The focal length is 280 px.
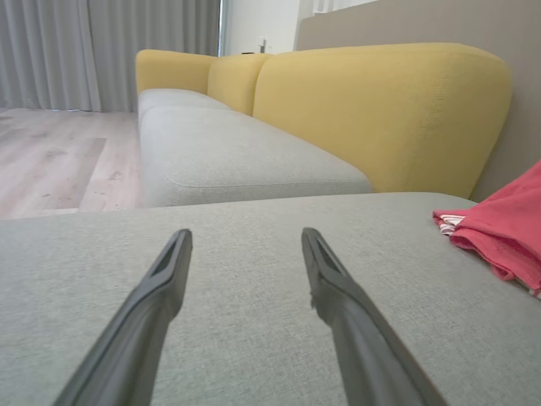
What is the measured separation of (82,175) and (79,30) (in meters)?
2.258

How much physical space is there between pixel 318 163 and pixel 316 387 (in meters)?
0.612

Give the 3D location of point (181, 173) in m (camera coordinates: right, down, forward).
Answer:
(-0.187, -0.061, 0.568)

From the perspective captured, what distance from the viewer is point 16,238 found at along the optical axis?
0.800ft

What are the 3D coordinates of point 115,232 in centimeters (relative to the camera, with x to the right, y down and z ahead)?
(-16.4, 3.1, 27.7)

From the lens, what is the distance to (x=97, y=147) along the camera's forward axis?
1746 mm

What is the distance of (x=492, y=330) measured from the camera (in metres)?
0.224

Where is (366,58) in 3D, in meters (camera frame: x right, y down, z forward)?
(0.283, -0.429, 0.857)

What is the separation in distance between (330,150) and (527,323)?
776 mm

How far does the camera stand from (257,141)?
2.706 feet

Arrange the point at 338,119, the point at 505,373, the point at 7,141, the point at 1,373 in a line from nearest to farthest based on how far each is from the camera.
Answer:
1. the point at 1,373
2. the point at 505,373
3. the point at 338,119
4. the point at 7,141

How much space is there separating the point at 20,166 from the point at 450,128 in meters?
1.841

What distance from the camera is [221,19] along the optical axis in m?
3.087

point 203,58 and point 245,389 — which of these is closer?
point 245,389

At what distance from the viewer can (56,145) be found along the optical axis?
66.09 inches

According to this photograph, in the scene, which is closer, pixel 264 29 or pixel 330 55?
pixel 330 55

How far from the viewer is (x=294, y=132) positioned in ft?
3.876

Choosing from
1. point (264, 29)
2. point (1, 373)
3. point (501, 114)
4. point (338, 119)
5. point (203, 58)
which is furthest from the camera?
point (203, 58)

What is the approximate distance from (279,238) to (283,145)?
58.3 cm

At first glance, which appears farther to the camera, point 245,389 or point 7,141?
point 7,141

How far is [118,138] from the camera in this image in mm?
1991

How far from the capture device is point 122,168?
1.454 meters

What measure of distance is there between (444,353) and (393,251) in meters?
0.128
